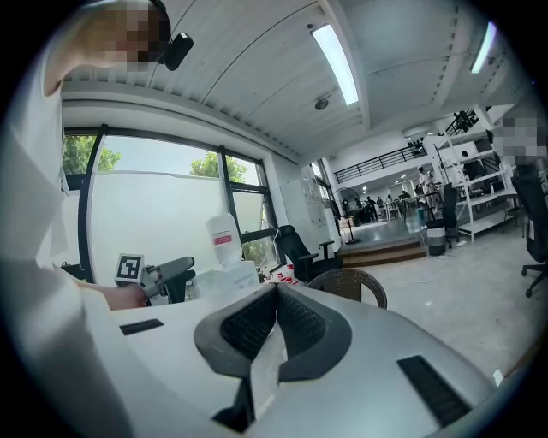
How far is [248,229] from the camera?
2.081m

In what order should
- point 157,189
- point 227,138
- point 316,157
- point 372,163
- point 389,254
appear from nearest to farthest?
point 157,189, point 227,138, point 389,254, point 316,157, point 372,163

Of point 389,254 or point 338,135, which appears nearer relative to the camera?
point 389,254

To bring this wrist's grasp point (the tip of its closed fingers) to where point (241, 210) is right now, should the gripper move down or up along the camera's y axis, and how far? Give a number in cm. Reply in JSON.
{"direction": "up", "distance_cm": 19.2}

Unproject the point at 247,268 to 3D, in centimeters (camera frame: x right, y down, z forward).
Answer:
(-26.6, 45.2, 111.5)

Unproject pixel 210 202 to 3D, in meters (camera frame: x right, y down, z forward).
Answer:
(-0.894, -0.222, 1.627)

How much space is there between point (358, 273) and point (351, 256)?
2.099 meters

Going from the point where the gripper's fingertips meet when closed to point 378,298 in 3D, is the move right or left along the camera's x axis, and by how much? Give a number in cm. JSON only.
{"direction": "right", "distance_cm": 60.2}

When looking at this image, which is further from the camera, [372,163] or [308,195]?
[372,163]

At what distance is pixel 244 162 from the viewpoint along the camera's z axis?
7.655 ft

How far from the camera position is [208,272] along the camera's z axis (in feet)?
4.580

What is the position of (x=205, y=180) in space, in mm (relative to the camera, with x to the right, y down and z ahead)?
(-988, -525, 1620)

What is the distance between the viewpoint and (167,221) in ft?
3.863

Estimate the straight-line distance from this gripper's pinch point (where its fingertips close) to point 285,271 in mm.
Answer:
1794

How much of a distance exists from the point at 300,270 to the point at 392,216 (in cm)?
561.4

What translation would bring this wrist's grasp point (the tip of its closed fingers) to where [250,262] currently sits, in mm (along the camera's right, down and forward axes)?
(-238, 362, 1070)

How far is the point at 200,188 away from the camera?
1554 millimetres

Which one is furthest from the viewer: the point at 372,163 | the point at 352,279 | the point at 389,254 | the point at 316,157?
the point at 372,163

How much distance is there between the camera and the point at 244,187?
208.2cm

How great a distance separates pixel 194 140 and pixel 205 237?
1407 millimetres

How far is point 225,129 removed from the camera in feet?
5.365

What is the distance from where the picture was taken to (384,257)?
1942 mm

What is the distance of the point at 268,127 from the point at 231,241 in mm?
2137

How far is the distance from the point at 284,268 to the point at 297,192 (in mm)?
1353

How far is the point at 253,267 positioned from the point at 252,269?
26 millimetres

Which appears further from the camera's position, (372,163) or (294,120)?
(372,163)

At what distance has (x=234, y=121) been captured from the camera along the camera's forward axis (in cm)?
165.9
